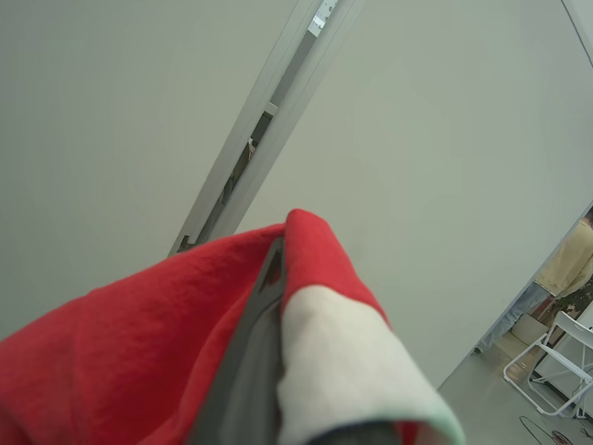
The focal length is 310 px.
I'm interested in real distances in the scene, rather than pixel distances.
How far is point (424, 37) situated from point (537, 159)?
0.474 metres

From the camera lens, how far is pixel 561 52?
633 millimetres

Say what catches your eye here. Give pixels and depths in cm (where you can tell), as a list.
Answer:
- white folding chair [574, 347]
- person [566, 266]
- white panel [94, 165]: 41.5 cm

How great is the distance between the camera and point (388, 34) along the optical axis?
0.485 metres

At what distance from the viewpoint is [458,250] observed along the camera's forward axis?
2.563 ft

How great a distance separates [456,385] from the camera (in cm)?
193.0

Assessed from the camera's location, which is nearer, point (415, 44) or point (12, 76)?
point (12, 76)

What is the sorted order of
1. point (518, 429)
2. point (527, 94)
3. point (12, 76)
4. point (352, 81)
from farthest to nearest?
point (518, 429) → point (527, 94) → point (352, 81) → point (12, 76)

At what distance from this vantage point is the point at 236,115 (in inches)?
18.35

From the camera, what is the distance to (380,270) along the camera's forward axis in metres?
0.712

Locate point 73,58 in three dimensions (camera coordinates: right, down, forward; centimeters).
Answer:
(-28.0, -20.6, 35.6)

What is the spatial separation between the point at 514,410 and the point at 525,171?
208.7cm

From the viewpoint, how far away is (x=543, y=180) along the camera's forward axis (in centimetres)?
79.6

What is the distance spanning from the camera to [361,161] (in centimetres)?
57.3

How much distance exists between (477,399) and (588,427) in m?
1.394

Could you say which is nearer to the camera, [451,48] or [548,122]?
[451,48]

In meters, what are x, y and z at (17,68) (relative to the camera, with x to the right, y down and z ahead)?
(-0.340, -0.188, 0.337)

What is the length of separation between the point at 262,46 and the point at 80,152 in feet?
0.986
